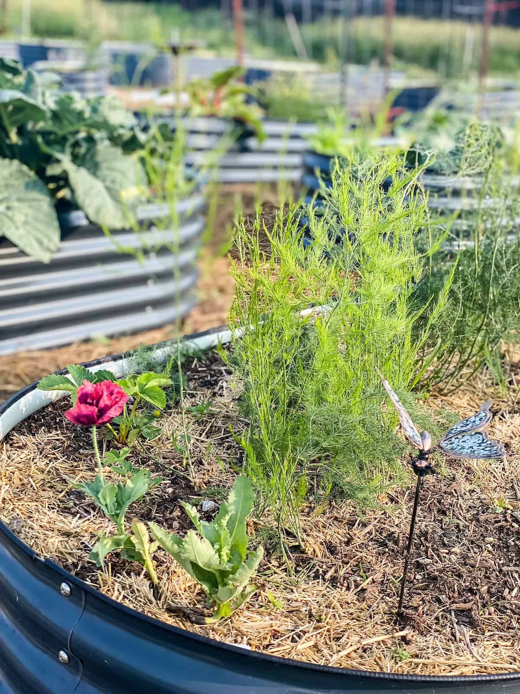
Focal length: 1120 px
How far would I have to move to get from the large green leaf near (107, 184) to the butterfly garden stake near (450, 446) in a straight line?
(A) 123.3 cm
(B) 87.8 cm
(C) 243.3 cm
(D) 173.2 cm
(D)
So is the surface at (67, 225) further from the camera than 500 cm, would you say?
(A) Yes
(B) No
(B)
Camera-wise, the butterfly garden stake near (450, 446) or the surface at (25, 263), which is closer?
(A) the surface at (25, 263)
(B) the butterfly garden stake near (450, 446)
(B)
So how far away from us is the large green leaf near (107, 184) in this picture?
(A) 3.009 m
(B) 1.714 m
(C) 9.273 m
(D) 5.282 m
(A)
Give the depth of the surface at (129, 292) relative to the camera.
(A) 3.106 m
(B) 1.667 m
(A)
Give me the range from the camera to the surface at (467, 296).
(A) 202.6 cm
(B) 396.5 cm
(A)
